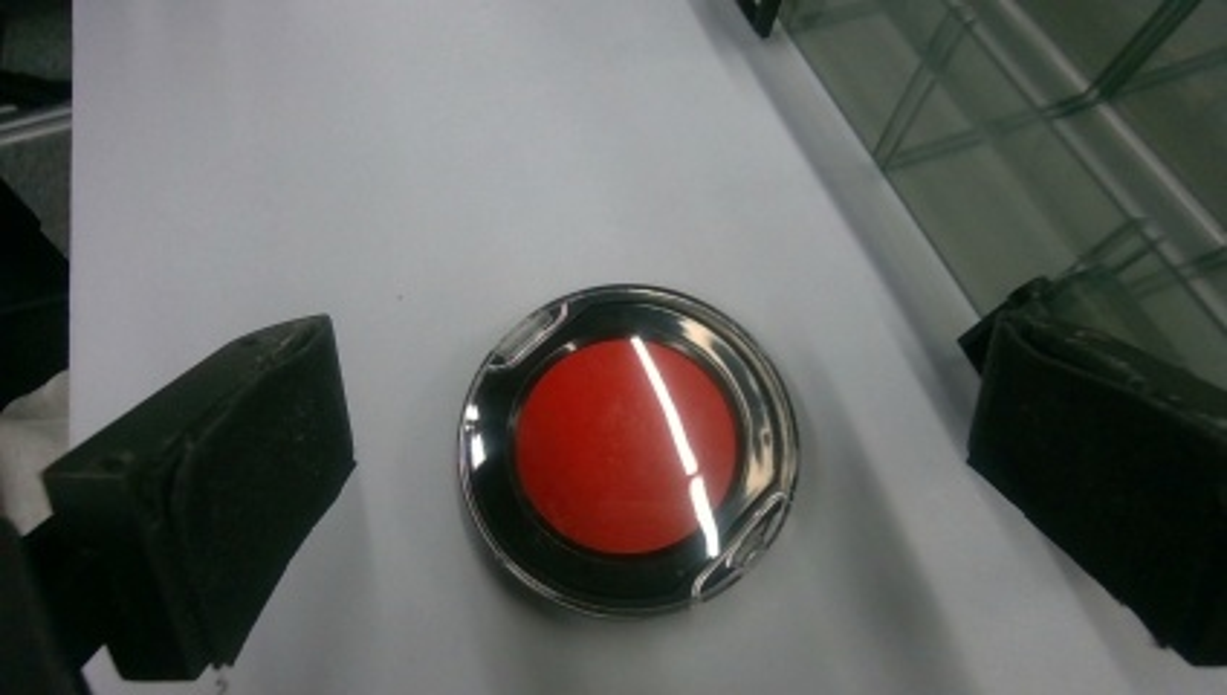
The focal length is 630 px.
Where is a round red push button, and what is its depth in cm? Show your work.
Pixel: (623, 427)
Endpoints: (516, 444), (736, 444)
Apparent size = 736 - 516 = 220 px
True size: about 4.0 cm
Depth = focal length * true size / apparent size = 630 * 4.0 / 220 = 11.5 cm
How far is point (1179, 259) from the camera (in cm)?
13.6
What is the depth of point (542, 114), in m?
0.155
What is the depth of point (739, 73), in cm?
16.0
